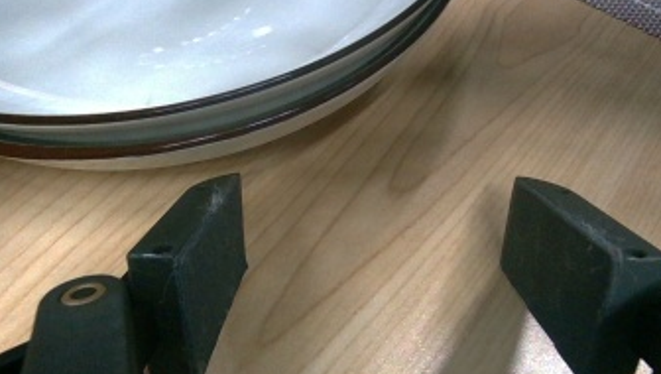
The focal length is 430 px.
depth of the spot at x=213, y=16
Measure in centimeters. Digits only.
13.6

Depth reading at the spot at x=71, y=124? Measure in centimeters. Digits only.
7.6

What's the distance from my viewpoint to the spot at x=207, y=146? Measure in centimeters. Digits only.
8.5

